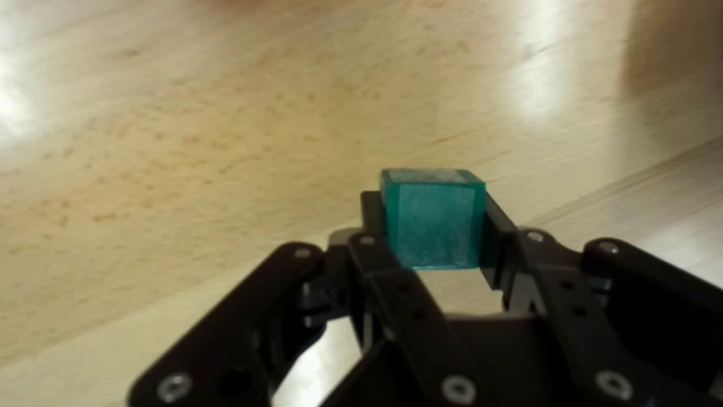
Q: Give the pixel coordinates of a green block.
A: [434, 226]
